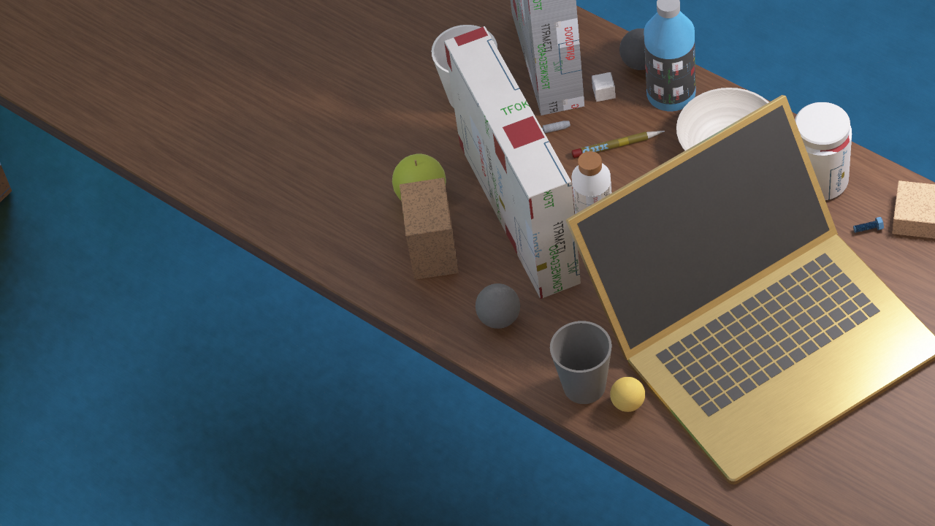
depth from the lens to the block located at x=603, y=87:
10.0 ft
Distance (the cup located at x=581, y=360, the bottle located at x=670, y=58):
1.4 ft
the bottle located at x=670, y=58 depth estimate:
9.8 ft
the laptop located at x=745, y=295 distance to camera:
9.4 ft
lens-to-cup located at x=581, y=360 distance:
9.2 ft
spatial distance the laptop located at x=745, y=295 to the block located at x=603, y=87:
1.3 ft
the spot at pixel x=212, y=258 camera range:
12.8 ft
